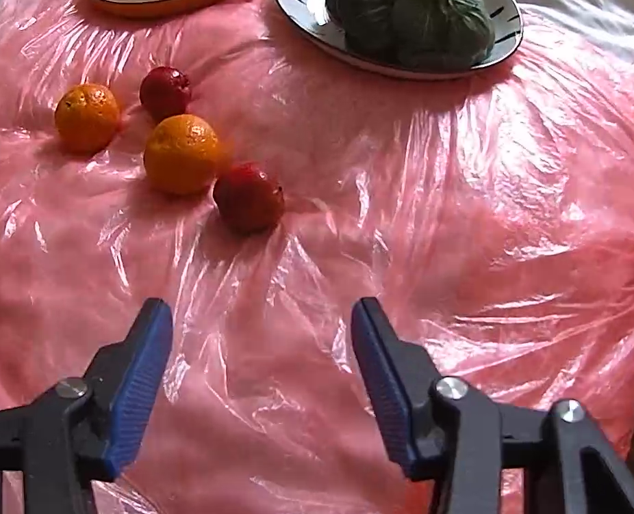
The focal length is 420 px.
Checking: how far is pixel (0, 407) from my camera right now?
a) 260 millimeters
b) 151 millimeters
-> b
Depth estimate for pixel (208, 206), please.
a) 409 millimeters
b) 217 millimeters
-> b
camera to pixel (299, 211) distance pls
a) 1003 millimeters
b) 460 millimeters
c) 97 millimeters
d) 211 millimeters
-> d
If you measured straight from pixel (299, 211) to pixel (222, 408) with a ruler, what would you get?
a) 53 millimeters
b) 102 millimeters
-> b
